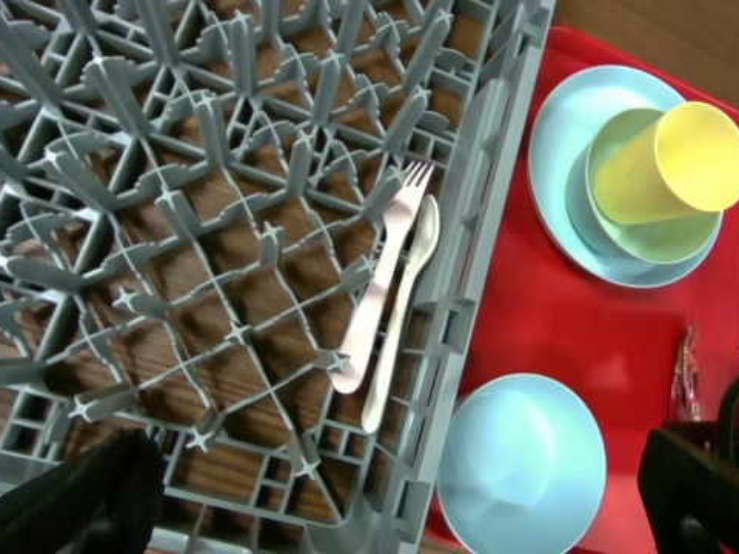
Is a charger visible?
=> No.
Give a pixel on the white fork, and its distance along the optical axis in millimetres.
=> (387, 277), 318 mm
Find a bowl and give the pixel.
=> (653, 236)
